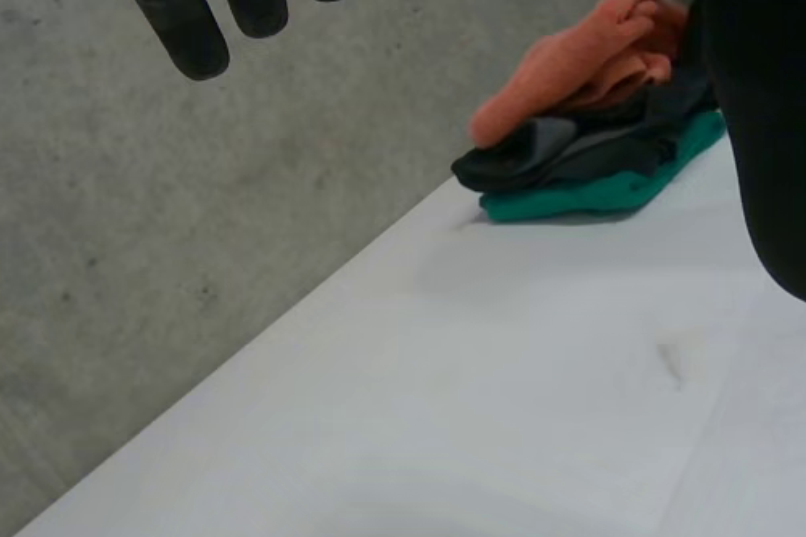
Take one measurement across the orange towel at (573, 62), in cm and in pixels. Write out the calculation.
True span ≈ 7.7 cm
Edges: (559, 33), (595, 108)
Span in the image = √((595 - 559)² + (108 - 33)²) = 83 px
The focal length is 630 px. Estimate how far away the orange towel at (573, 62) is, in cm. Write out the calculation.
Depth = focal length · true span / span in the image = 630 · 7.7 / 83 = 58.4 cm
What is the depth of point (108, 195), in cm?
63.4
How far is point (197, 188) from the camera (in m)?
0.699
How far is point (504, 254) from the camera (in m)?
0.604
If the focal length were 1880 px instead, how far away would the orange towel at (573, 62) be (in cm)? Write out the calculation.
Depth = focal length · true span / span in the image = 1880 · 7.7 / 83 = 174.4 cm
